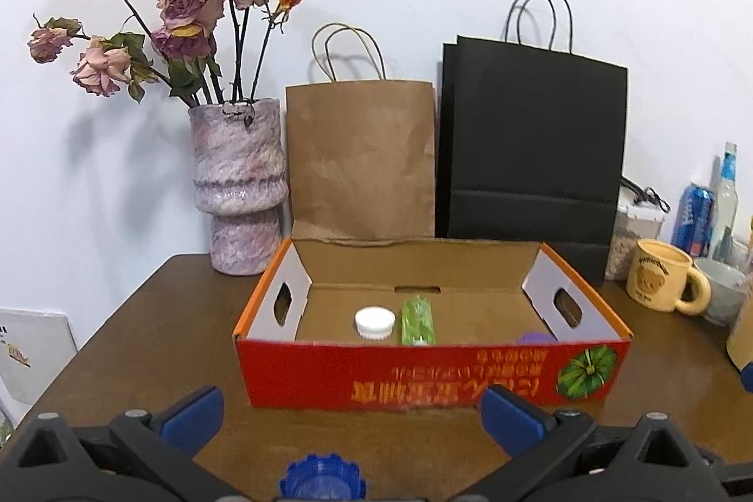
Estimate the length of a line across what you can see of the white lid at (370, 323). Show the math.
Actual size ≈ 4.2 cm
Edges: (354, 323), (395, 323)
Size in the image = 395 - 354 = 41 px
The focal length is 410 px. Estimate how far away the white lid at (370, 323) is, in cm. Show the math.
Depth = focal length × actual size / size in the image = 410 × 4.2 / 41 = 42.0 cm
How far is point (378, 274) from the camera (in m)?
0.511
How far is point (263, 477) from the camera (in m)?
0.260
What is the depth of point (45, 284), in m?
0.719
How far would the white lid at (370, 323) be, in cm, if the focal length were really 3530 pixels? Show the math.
Depth = focal length × actual size / size in the image = 3530 × 4.2 / 41 = 361.6 cm
